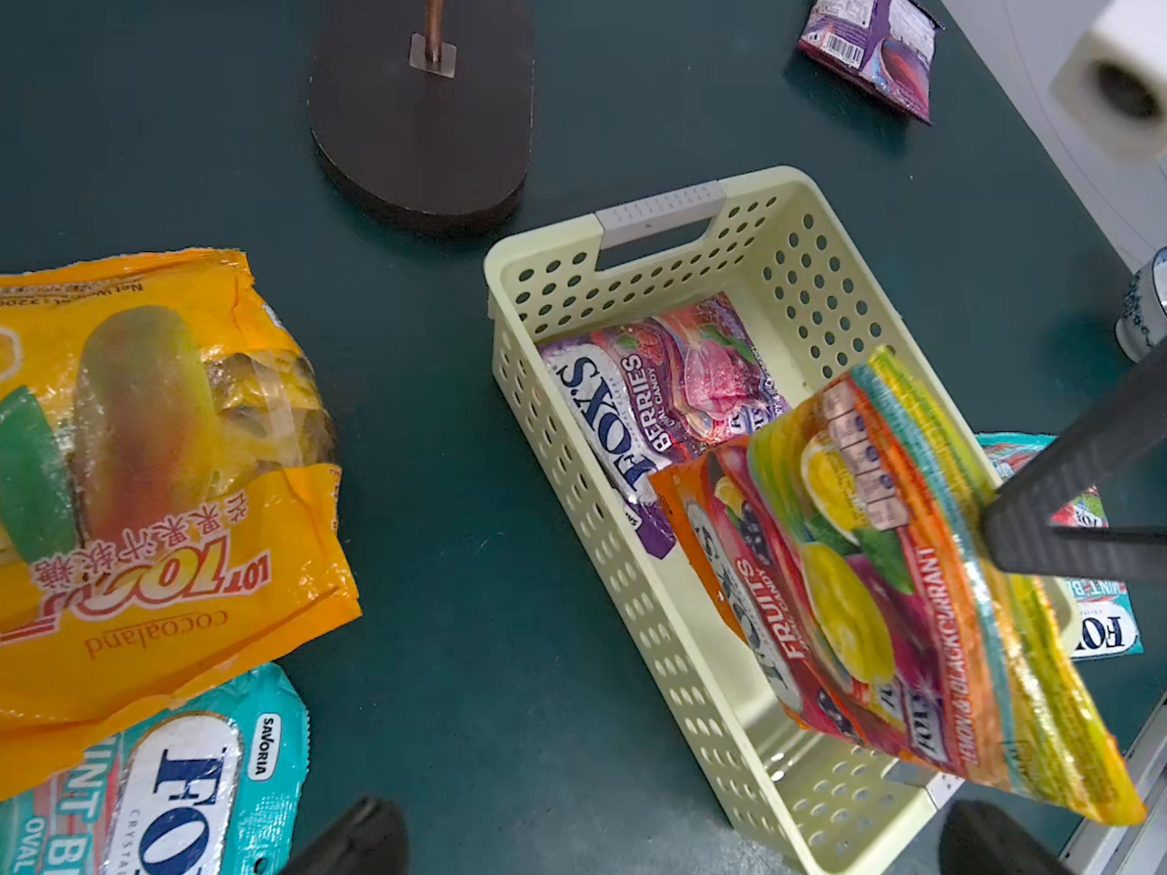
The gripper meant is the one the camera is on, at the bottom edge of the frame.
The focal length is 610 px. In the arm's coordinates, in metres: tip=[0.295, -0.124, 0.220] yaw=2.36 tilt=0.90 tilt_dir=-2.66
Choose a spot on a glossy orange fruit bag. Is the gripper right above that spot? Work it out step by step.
Glossy orange fruit bag: pixel (895, 579)
Going straight down, the gripper lands at: (513, 778)
Error right in the image: about 0.080 m
Error up in the image: about 0.054 m
Image right, in the arm's axes = (cos(yaw), sin(yaw)) = (cos(2.36), sin(2.36)) = (-0.710, 0.704)
Image up, in the arm's axes = (-sin(yaw), cos(yaw)) = (-0.704, -0.710)
Move = error right * image right + error up * image up = 0.080 * (-0.710, 0.704) + 0.054 * (-0.704, -0.710) = (-0.095, 0.018) m
New position = tip + move = (0.295, -0.124) + (-0.095, 0.018) = (0.200, -0.106) m
Distance to move = sqrt((-0.095)^2 + 0.018^2) = 0.097 m
Lined up (within 0.02 m)? 0.097 >= 0.02, so no
